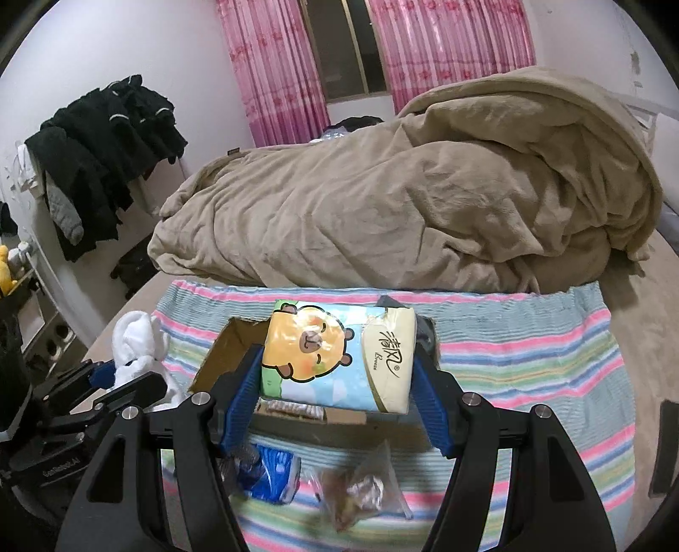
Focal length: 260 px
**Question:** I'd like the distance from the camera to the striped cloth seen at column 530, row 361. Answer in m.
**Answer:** 0.250 metres

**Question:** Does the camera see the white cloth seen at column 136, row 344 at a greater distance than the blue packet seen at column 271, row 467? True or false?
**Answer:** False

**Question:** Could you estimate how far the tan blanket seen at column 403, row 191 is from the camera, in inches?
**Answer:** 13.5 inches

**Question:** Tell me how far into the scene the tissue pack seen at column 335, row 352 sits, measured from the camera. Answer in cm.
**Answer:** 10.2 centimetres

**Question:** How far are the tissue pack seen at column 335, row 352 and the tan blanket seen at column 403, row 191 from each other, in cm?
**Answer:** 30.0 centimetres

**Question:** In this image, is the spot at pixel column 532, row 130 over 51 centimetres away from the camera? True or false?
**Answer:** False

